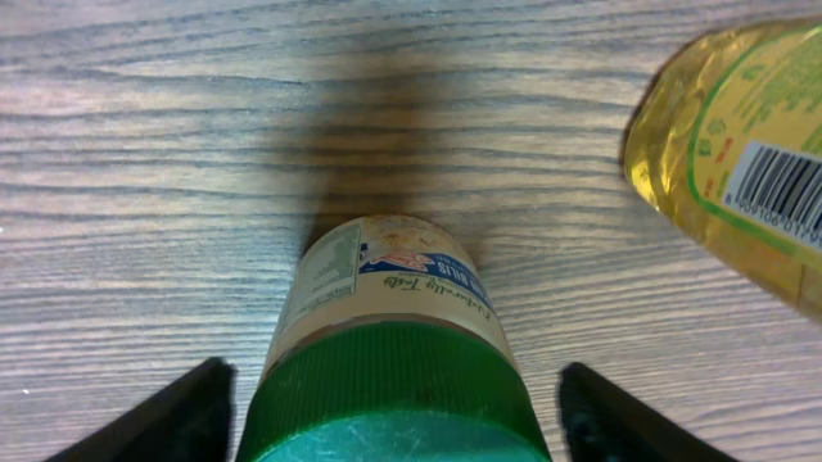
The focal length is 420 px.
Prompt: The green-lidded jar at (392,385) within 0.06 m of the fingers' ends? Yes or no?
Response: yes

